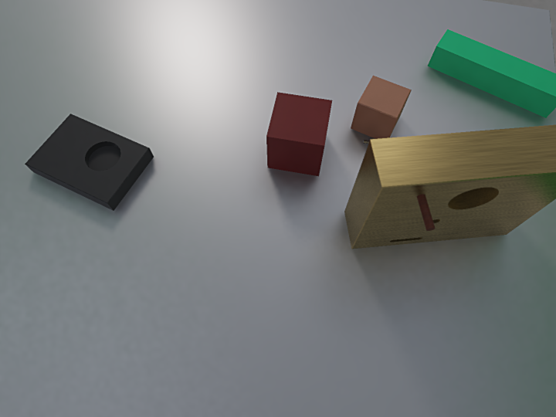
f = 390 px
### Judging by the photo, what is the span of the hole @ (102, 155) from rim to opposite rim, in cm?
3 centimetres

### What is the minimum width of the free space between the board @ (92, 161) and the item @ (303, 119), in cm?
9 centimetres

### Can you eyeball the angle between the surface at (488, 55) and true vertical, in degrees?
90°

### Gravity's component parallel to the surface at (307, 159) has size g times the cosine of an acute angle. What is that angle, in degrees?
0°

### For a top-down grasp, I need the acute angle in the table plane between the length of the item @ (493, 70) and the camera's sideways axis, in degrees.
33°

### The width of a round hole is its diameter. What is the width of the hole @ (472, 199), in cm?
3 centimetres

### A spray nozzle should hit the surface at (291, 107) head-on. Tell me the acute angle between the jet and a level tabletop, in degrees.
90°

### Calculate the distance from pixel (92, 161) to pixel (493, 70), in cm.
34 centimetres

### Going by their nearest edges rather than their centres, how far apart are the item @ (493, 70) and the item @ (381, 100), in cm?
7 centimetres

